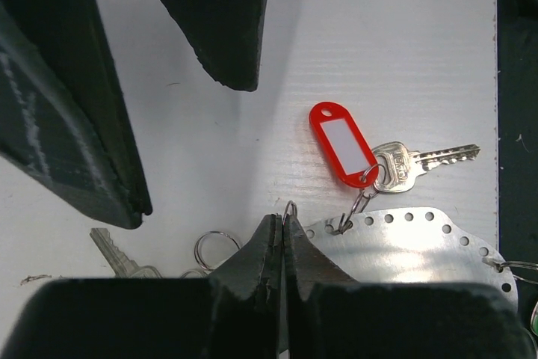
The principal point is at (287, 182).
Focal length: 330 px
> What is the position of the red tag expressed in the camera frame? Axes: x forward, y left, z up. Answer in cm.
(15.5, -3.1, 1.1)
